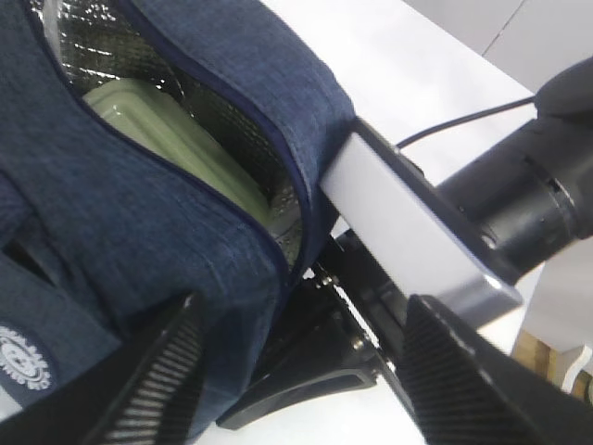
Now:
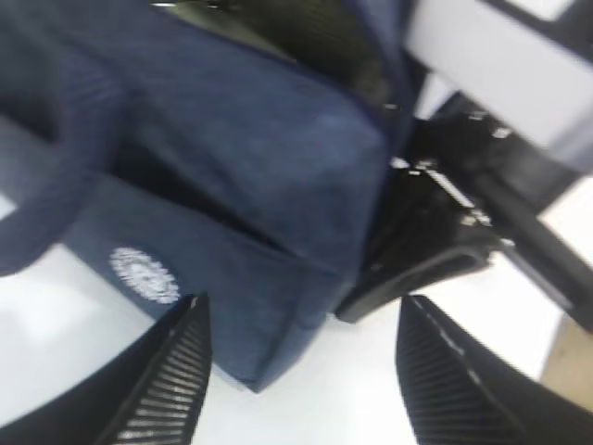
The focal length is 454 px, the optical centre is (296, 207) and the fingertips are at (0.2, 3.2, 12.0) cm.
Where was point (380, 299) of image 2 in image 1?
[266, 409]
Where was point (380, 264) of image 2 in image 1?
[270, 374]
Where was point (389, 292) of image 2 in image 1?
[276, 402]
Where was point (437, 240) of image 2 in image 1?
[328, 358]
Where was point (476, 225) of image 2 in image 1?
[366, 348]
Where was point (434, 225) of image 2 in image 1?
[328, 342]
